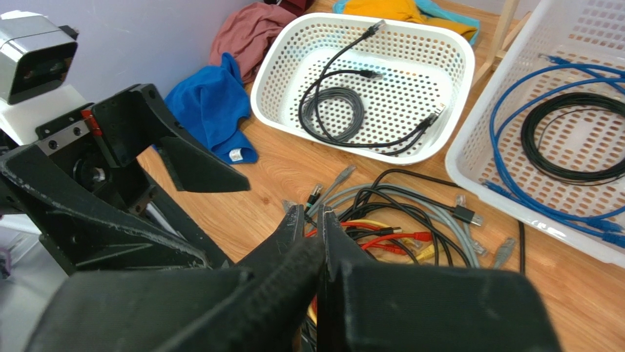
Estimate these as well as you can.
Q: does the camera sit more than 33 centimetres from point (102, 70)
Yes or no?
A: yes
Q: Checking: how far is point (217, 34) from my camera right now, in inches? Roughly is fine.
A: 31 inches
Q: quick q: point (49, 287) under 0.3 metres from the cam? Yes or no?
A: no
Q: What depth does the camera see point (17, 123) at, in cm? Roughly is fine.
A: 19 centimetres
